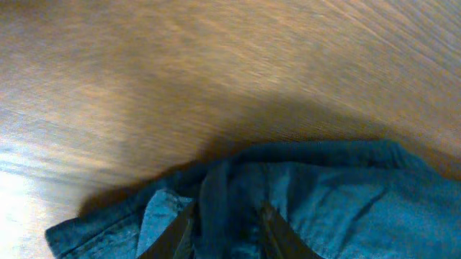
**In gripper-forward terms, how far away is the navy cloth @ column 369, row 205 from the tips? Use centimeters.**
about 5.5 cm

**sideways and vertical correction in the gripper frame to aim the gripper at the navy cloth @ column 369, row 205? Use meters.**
right by 0.099 m; down by 0.049 m

